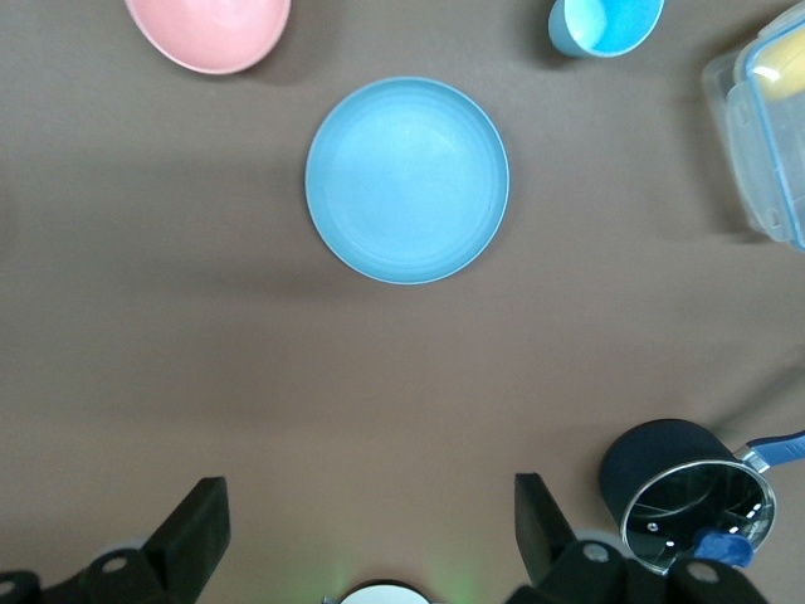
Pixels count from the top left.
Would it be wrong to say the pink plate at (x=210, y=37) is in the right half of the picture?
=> yes
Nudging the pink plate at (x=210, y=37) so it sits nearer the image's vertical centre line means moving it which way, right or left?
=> right
